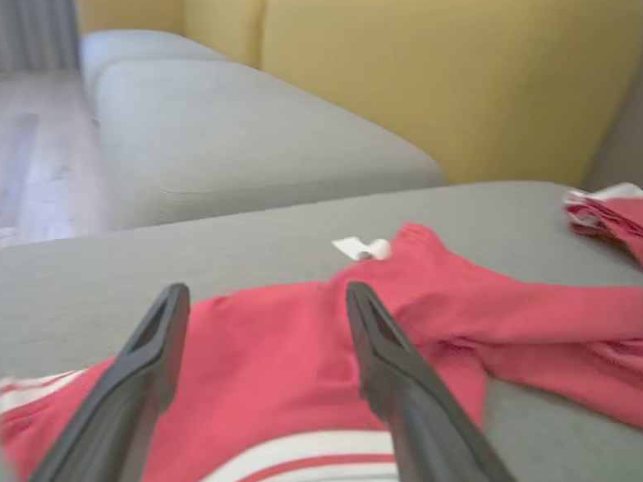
- How far into the scene is the garment at (273, 361), counting from the camera? (in cm)
- It's 20.1 cm away.
- Depth ordering question: the spot at (218, 368) in front of the spot at (342, 49) relative to the camera? Answer yes or no.
- Yes
- Estimate the real-world distance between the garment at (273, 361) and the spot at (39, 177). (in cm)
- approx 144.8 cm
- For this image, is the camera closer to the spot at (103, 121) or not, when compared with the spot at (39, 177)? Answer yes or no.
- Yes
- Check which of the spot at (75, 75) and the spot at (545, 328) is farther from the camera.
- The spot at (75, 75) is farther.
- In this image, is the spot at (388, 218) over 100 cm away from the camera? Answer yes or no.
- No
